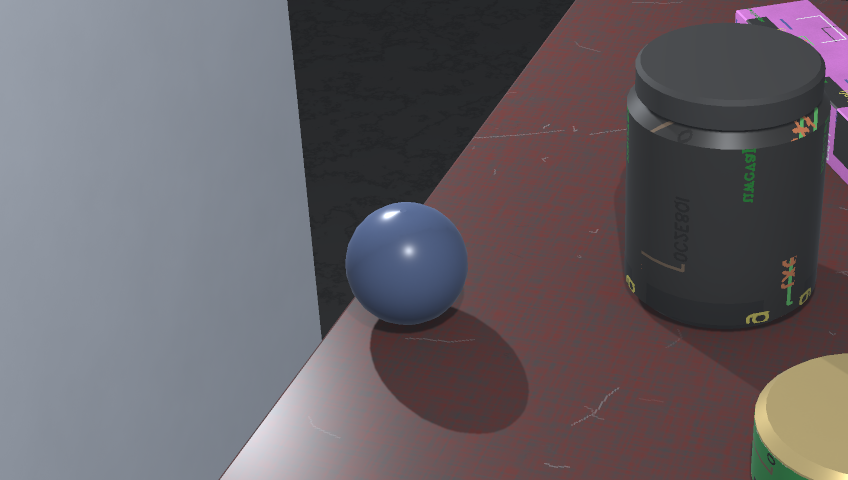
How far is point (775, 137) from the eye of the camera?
68.4 centimetres

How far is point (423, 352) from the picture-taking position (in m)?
0.73

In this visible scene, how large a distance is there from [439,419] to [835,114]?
0.28 meters

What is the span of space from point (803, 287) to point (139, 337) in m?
0.48

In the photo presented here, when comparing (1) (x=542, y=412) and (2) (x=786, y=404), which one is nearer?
(2) (x=786, y=404)

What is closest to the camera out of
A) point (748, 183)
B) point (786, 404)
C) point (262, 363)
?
point (786, 404)

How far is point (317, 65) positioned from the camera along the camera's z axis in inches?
111.16

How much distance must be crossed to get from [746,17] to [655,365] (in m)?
0.29

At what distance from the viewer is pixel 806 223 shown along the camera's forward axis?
0.72 meters

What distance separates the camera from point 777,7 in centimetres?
94.3

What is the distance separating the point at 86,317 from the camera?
100.1 centimetres

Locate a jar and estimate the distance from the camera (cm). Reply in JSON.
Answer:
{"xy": [725, 174], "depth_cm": 68.9}

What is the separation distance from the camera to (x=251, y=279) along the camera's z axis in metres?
1.21

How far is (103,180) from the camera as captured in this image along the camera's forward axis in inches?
39.21

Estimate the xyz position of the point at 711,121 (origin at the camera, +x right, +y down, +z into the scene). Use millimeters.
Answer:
(118, -49, 682)

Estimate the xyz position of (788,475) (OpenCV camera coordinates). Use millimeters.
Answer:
(134, 86, 609)

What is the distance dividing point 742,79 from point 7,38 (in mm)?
404

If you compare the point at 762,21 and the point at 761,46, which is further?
the point at 762,21
